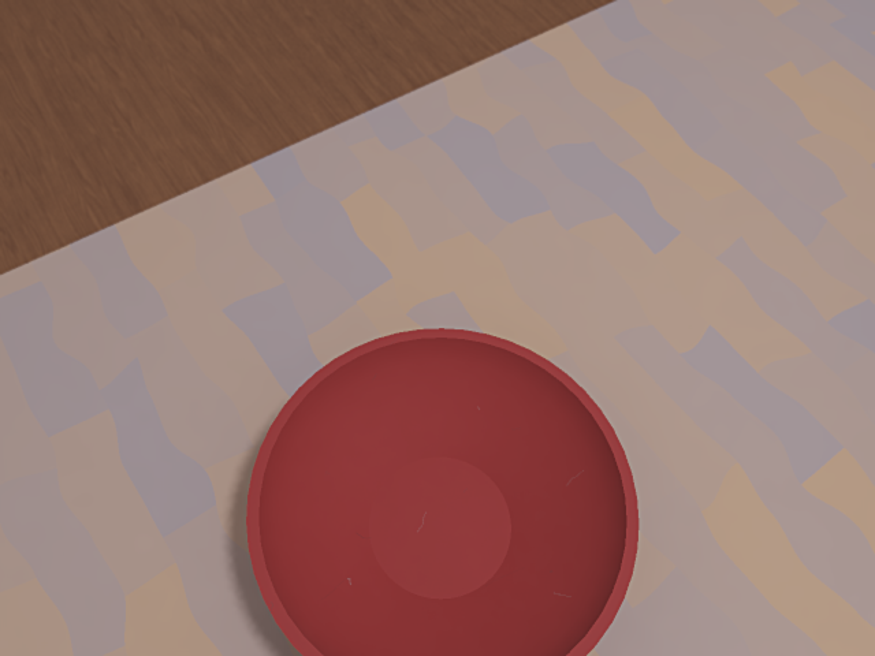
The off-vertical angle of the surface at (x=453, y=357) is 35 deg.
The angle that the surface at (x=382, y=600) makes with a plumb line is 55 deg.
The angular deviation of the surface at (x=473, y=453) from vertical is 57 deg.
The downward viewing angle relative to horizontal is 60 deg.
